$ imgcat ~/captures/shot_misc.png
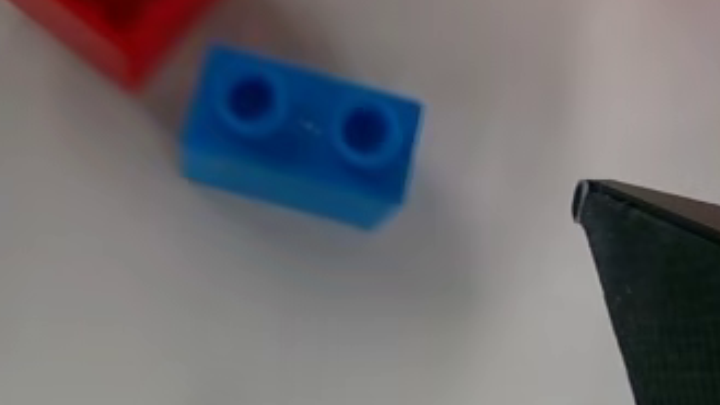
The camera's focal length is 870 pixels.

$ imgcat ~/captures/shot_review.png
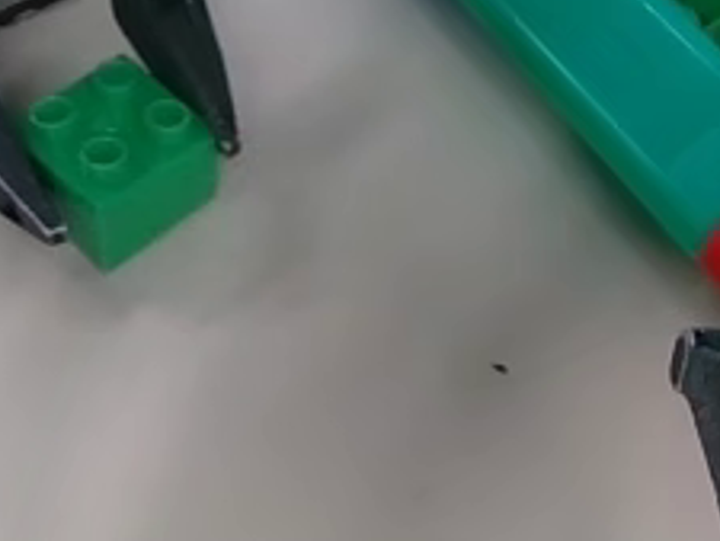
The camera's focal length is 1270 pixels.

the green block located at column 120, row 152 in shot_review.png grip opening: 0.031 m
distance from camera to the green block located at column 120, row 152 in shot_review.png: 0.247 m
